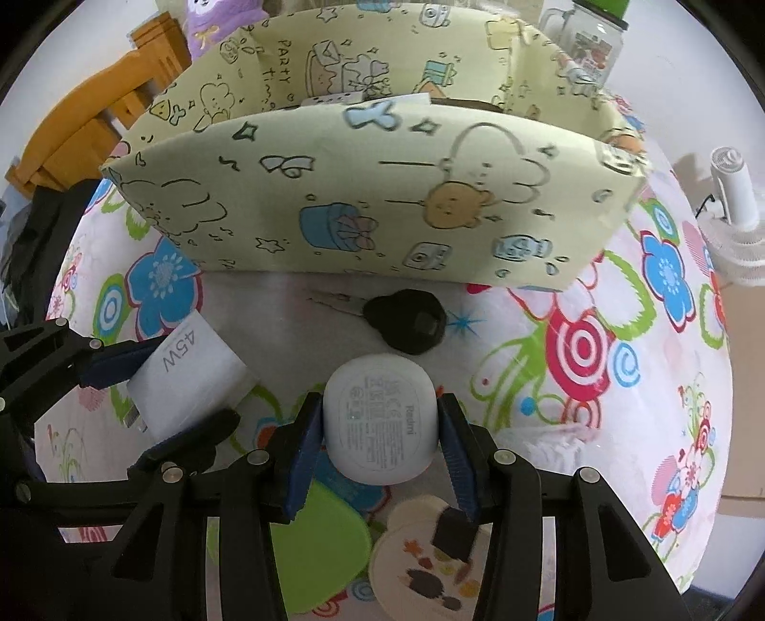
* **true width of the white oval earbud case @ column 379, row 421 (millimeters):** 43
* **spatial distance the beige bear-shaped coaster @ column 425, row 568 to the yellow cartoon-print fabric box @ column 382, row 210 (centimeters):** 14
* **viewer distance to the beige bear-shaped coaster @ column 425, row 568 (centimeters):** 9
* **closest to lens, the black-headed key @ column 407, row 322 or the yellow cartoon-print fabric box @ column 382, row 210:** yellow cartoon-print fabric box
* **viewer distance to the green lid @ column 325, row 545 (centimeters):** 11
